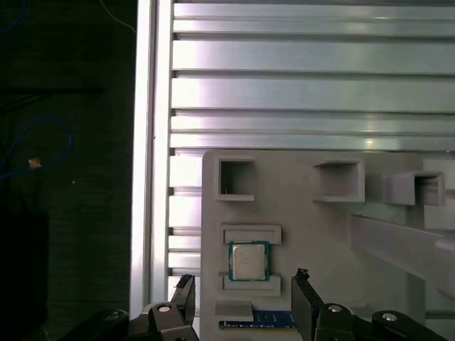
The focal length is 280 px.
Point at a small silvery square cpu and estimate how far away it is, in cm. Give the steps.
Pixel: (249, 256)
Edges: (229, 260), (269, 260)
Apparent span = 269 - 229 = 40 px
Real span ~ 3.7 cm
Depth = focal length * real span / apparent span = 280 * 3.7 / 40 = 25.9 cm
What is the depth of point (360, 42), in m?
0.289
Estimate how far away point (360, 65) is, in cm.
28.6
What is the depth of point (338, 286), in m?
0.271
